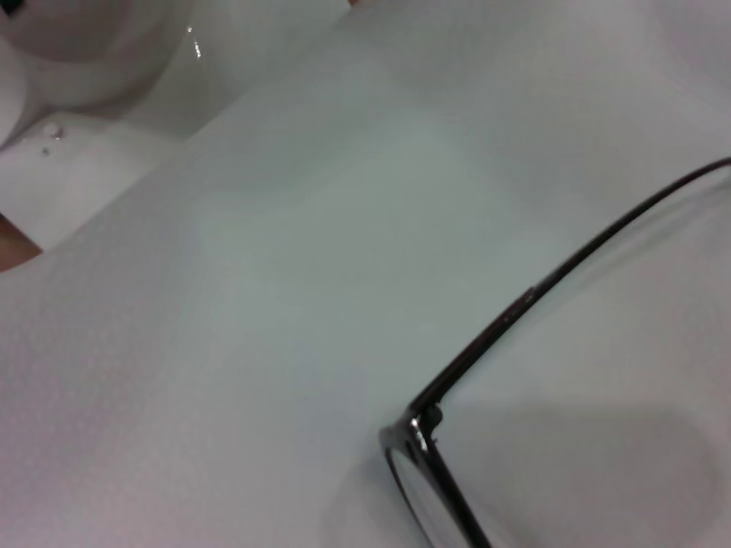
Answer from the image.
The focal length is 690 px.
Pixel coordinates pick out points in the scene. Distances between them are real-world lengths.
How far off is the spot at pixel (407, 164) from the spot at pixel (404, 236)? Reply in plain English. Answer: The distance is about 29 millimeters.
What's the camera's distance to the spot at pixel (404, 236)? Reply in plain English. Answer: Close to 258 millimeters.
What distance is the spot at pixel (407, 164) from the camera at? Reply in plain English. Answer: Approximately 265 millimeters.
